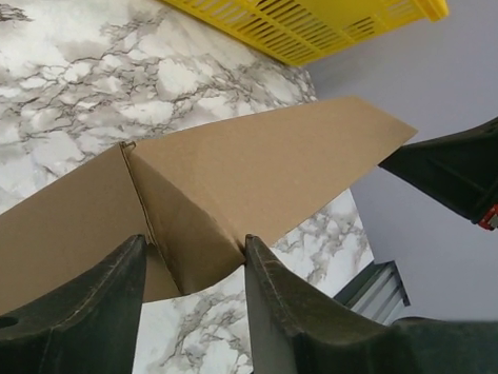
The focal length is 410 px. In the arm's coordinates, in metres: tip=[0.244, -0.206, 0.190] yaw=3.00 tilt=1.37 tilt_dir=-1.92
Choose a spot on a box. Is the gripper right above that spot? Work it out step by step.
Box: at (218, 191)
Where the gripper would land: (192, 246)
Offset right in the image ≈ 0.008 m
Offset up in the image ≈ 0.022 m
Image right, in the arm's axes = (cos(yaw), sin(yaw)) = (cos(3.00), sin(3.00)) = (-0.990, 0.141)
Image up, in the arm's axes = (-sin(yaw), cos(yaw)) = (-0.141, -0.990)
Move = offset right × image right + offset up × image up = 0.008 × (-0.990, 0.141) + 0.022 × (-0.141, -0.990) = (-0.011, -0.021) m
New position = tip + move = (0.244, -0.206) + (-0.011, -0.021) = (0.233, -0.227) m
Distance to move = √((-0.011)² + (-0.021)²) = 0.024 m
Lined up (within 0.02 m)? 0.024 ≥ 0.02, so no
